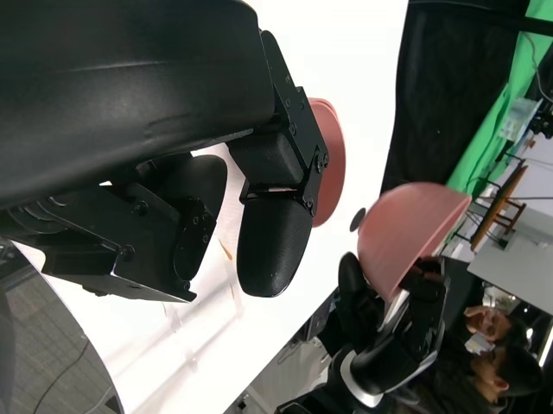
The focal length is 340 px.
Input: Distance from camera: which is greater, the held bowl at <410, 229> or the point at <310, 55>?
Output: Probably the point at <310, 55>.
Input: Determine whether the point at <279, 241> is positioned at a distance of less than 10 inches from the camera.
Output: yes
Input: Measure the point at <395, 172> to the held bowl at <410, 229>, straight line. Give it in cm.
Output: Estimated: 81.4 centimeters.
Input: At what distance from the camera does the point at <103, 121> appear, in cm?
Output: That's 5.8 centimeters.
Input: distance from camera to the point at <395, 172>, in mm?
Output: Roughly 1043 millimeters.
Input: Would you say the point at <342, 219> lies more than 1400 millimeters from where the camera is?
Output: no
